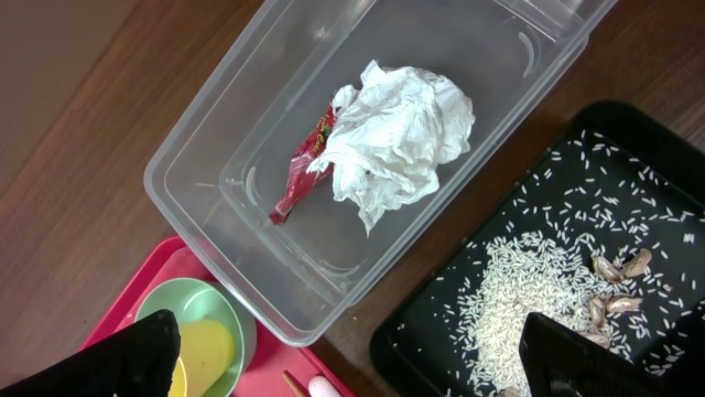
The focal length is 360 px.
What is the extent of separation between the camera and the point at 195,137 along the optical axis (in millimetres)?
284

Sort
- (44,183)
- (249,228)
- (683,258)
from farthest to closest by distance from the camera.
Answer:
(44,183) > (249,228) > (683,258)

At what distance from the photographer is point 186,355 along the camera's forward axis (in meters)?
0.279

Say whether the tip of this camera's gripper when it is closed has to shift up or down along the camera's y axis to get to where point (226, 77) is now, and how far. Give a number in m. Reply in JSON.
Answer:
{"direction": "up", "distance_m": 0.124}

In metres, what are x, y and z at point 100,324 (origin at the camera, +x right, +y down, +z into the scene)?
(-0.270, 0.139, 0.385)

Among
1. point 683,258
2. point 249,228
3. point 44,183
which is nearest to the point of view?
point 683,258

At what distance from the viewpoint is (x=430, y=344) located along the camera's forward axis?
1.017 ft

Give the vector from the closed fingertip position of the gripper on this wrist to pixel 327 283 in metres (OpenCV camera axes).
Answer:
(-0.020, 0.046, 0.238)

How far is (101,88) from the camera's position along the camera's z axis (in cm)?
42.7

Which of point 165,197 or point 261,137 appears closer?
point 165,197

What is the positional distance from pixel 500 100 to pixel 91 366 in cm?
32.1

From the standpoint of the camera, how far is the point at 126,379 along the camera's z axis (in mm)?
74

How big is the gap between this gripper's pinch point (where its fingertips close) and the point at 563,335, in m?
0.050

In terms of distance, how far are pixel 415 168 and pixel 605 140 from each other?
0.507 feet

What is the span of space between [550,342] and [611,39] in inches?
12.34

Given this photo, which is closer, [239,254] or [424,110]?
[424,110]

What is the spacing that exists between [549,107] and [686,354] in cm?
21.1

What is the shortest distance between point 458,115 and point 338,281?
0.586 feet

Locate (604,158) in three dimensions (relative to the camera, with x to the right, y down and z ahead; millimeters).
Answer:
(205, -31, 285)

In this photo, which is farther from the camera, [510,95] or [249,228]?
[249,228]

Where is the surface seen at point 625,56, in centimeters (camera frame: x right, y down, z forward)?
(22.3, -11.4, 28.6)

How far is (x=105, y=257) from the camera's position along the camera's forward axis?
0.409 m

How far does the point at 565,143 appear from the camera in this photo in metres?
0.293

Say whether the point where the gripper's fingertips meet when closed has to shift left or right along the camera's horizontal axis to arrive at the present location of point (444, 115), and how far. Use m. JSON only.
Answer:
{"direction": "right", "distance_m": 0.077}

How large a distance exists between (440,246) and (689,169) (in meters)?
0.186

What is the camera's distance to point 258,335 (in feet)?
1.147

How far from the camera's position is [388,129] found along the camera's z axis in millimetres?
292
